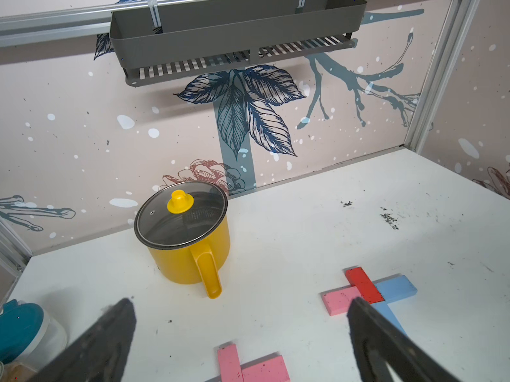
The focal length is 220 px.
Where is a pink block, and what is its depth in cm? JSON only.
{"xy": [261, 369], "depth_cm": 30.0}
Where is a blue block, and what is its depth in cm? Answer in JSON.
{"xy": [397, 288], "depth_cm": 36.5}
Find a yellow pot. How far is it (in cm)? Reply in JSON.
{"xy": [181, 222], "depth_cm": 37.6}
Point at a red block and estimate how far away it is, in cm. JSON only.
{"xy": [358, 279], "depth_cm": 38.4}
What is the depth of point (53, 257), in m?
0.52
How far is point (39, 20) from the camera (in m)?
0.34
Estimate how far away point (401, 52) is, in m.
0.59
